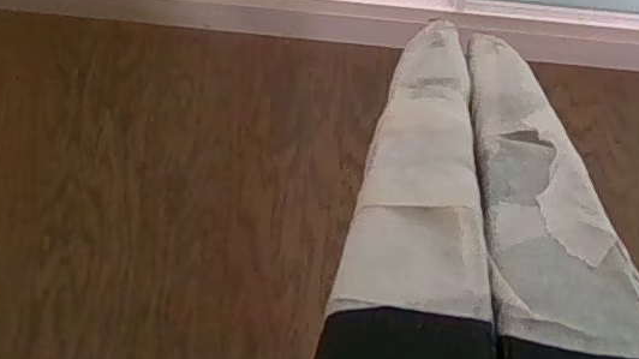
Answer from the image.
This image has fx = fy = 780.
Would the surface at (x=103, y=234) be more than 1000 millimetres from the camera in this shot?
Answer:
nope
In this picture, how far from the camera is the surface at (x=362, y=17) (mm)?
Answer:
Around 669 millimetres.
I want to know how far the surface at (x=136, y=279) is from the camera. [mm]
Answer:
673 millimetres from the camera.
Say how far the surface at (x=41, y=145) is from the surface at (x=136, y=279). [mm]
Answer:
Roughly 148 millimetres in a straight line.
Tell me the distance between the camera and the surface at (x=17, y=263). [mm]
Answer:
It's roughly 683 millimetres from the lens.
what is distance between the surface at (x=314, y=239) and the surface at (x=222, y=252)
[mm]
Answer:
Roughly 77 millimetres in a straight line.
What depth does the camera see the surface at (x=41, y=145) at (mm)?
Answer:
Roughly 705 millimetres.
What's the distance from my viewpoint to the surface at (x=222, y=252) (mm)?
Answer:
About 674 millimetres.
